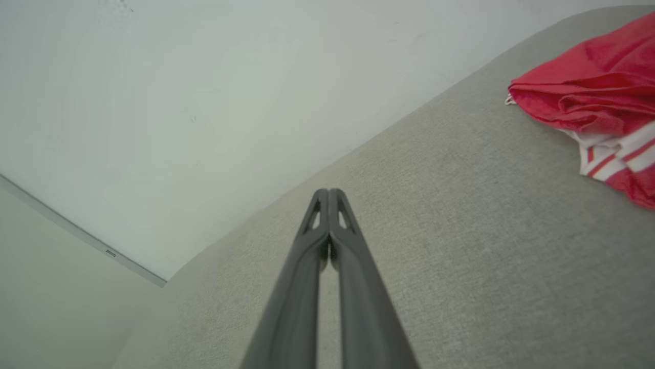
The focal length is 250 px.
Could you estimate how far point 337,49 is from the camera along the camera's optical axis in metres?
0.543

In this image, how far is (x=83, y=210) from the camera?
0.851 metres

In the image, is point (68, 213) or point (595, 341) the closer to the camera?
point (595, 341)

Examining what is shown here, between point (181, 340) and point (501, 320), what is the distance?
43.1 centimetres

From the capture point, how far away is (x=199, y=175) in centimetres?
73.9

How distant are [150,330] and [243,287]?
0.317 metres

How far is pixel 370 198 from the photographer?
0.313 m

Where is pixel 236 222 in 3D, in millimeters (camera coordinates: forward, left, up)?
(826, 297, -141)

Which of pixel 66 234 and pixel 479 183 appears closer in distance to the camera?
pixel 479 183

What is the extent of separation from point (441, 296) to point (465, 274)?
24mm

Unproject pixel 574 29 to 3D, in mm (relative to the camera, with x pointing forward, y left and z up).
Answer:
(306, -326, 195)

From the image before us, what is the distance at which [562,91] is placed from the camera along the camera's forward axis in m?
0.193

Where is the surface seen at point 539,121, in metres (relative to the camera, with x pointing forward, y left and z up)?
(0.215, -0.189, 0.052)

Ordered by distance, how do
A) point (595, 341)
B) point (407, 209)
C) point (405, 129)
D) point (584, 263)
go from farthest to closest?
point (405, 129) → point (407, 209) → point (584, 263) → point (595, 341)

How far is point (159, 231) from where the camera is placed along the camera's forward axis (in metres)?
0.881

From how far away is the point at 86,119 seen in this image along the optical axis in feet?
2.187

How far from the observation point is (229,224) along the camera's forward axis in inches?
32.85

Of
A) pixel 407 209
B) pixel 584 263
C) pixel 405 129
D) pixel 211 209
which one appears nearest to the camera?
pixel 584 263

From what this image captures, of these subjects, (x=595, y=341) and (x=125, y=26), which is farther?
(x=125, y=26)

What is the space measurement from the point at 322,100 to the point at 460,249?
1.610 feet

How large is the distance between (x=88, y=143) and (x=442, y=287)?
3.145 ft

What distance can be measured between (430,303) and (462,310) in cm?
2.2

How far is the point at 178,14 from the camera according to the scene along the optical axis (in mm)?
525
